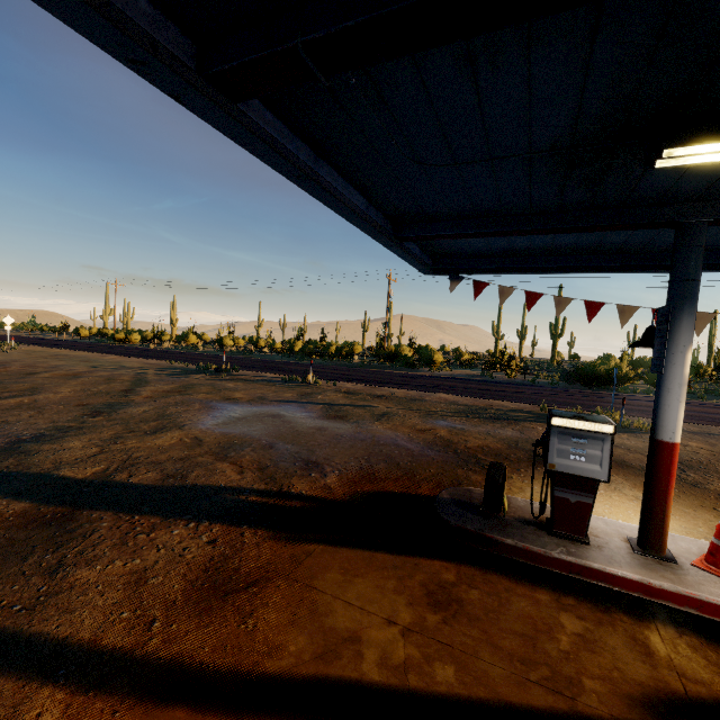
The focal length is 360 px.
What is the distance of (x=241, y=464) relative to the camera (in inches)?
268

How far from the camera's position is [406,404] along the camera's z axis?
1344 cm

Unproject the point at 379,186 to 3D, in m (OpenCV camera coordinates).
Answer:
(0.23, -2.03, 4.20)

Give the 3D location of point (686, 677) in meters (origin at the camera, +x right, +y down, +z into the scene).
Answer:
(2.62, 2.55, 2.88)

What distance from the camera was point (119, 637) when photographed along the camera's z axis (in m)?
2.92

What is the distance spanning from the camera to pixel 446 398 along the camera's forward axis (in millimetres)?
14969

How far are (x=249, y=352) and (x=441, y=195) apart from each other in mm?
33419

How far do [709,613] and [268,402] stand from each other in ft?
37.5

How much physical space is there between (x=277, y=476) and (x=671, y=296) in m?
6.17

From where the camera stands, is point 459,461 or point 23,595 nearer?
point 23,595

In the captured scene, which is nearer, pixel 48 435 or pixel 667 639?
pixel 667 639

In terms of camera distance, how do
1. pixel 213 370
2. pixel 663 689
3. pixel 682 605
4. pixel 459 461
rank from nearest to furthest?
pixel 663 689
pixel 682 605
pixel 459 461
pixel 213 370

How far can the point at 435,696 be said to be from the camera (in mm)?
2584

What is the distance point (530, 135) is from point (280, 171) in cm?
218

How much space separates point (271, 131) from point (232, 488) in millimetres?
4960

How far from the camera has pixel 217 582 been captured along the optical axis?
3.65 meters

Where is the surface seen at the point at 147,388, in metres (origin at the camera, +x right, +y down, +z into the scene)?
(-8.40, 1.14, 14.27)

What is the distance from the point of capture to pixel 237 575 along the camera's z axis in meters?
3.77

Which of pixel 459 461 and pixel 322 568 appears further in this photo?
pixel 459 461

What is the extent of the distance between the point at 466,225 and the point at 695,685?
5.11 m

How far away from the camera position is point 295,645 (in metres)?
3.01

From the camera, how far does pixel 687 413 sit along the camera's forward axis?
14.2 metres

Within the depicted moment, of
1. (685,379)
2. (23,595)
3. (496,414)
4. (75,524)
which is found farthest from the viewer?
(496,414)
